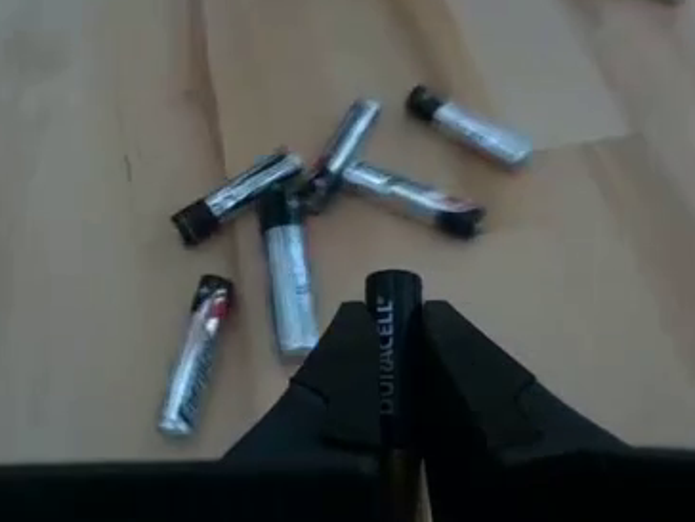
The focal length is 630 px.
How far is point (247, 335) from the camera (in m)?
0.173
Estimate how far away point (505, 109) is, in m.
0.213
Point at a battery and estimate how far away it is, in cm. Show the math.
Location: (214, 289)
Endpoints: (171, 434), (220, 277)
Size in pixels = √((220 − 171)² + (434 − 277)²) = 164 px
Real size ≈ 4.3 cm
Depth = focal length × real size / size in pixels = 630 × 4.3 / 164 = 16.5 cm
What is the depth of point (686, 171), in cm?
19.8
